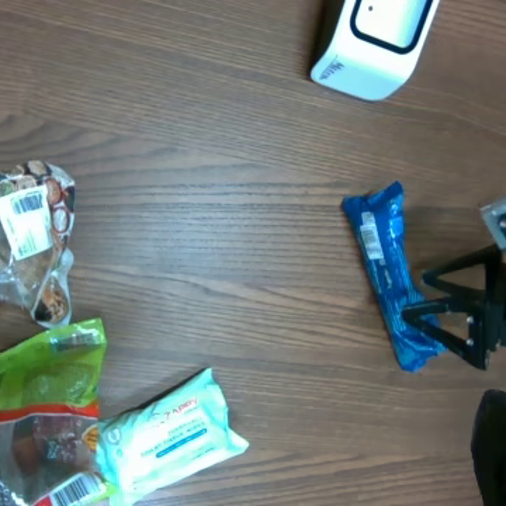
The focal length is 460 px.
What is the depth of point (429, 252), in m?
0.51
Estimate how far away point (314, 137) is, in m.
0.47
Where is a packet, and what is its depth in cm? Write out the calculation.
Pixel: (172, 437)
Endpoints: (102, 472), (226, 409)
Span in pixels = sqrt((226 - 102)^2 + (472 - 409)^2) = 139 px
Actual span: about 12.0 cm
Distance from the camera = focal length * actual span / span in pixels = 460 * 12.0 / 139 = 39.7 cm
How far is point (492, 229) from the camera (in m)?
0.37
